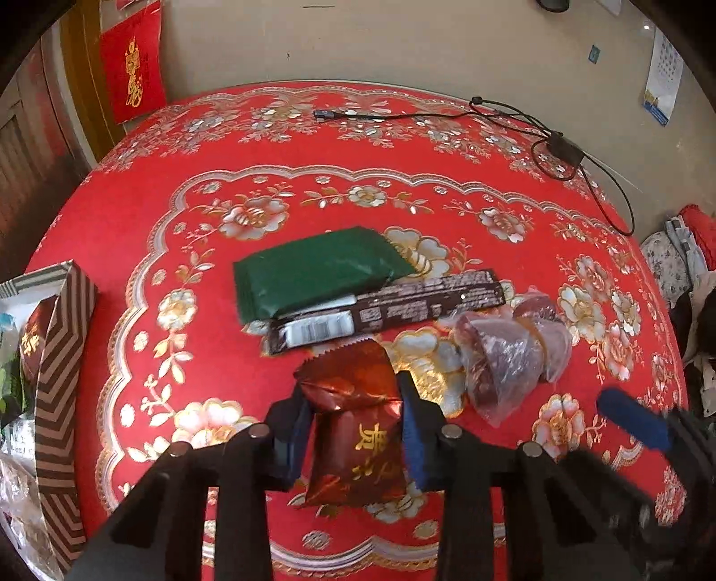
Input: Which half of the picture would contain the adapter @ (560, 148), right or left, after a flip that keeps the left and right edges where they are?
Output: right
Input: If the camera were pointing due north, would the adapter @ (560, 148) be west or east of the dark snack bar @ (389, 309)?
Output: east
Input: If the arm drove the camera straight at either of the dark snack bar @ (389, 309) or the adapter @ (560, 148) at the same speed, which would leave more time to stop before impact?
Output: the adapter
Input: Would it be correct to say the green packet @ (313, 273) sits farther from the lens than the adapter @ (560, 148)?
Output: no
Input: Suppose a laser rangefinder on the camera measures both. Which reflection returns sooner, the green packet @ (313, 273) or the red-brown foil snack packet @ (358, 429)?
Output: the red-brown foil snack packet
